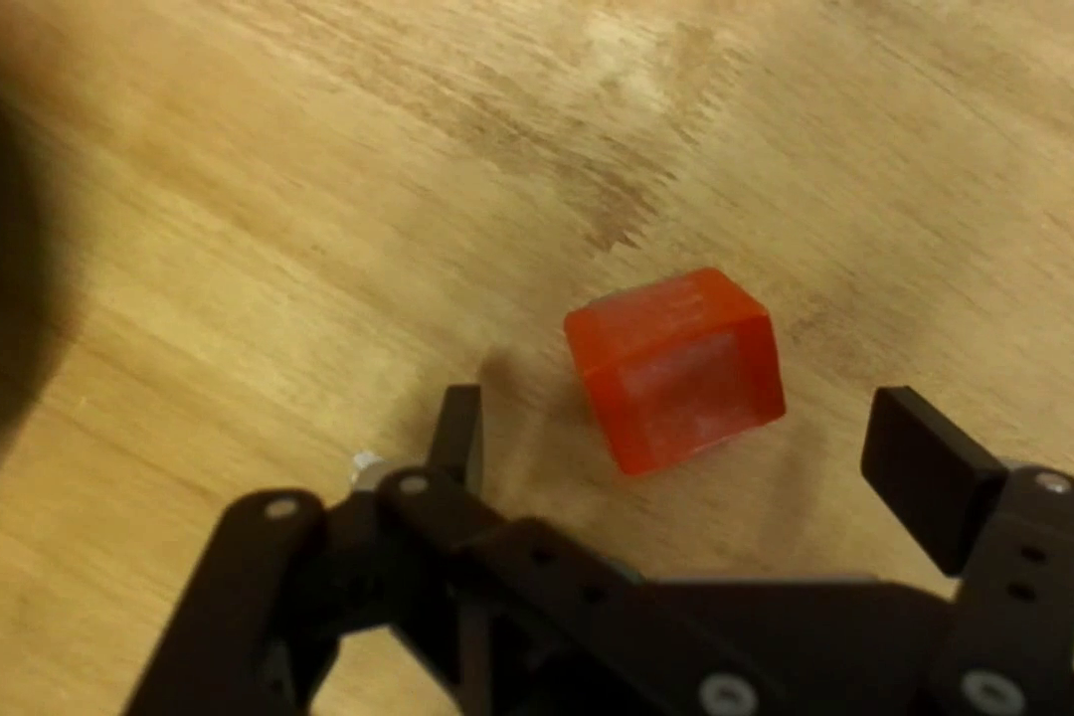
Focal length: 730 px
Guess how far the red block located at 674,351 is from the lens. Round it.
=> 15cm
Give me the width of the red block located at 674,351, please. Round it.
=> 4cm
